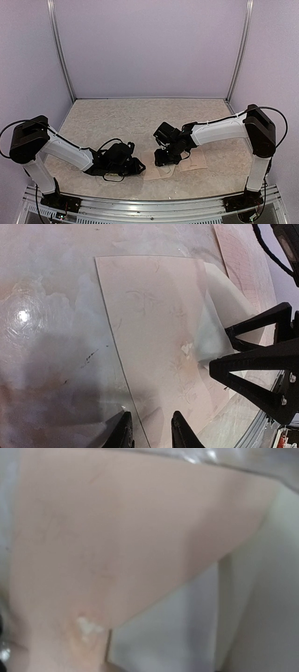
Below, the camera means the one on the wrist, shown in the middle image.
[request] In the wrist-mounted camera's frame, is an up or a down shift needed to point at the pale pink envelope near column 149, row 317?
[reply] up
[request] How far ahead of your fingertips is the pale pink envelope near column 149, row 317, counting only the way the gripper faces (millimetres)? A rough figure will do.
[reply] 43 mm
